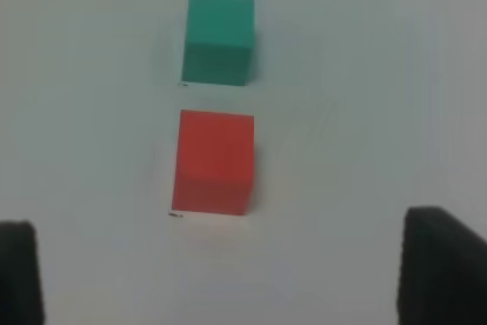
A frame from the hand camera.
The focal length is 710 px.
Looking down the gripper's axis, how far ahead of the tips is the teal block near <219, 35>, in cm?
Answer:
29.2 cm
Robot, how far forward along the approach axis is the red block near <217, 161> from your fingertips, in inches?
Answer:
8.7 in
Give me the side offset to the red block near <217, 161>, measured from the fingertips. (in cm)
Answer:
right by 1.2 cm
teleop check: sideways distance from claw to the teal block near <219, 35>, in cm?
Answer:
right by 1.6 cm
